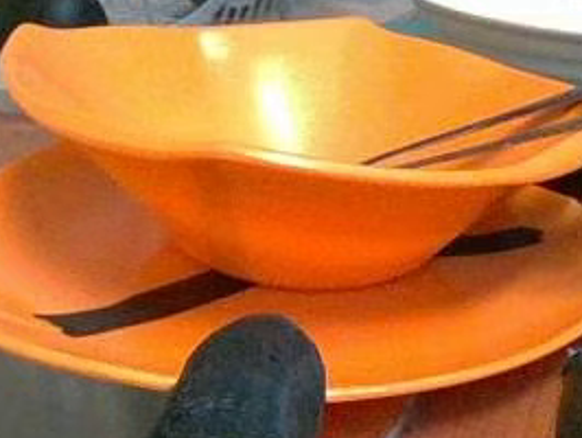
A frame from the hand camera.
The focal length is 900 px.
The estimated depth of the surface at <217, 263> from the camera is 11 inches.
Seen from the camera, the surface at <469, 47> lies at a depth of 16 inches.
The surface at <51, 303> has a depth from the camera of 10 inches.
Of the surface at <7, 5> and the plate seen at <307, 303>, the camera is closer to the plate seen at <307, 303>.
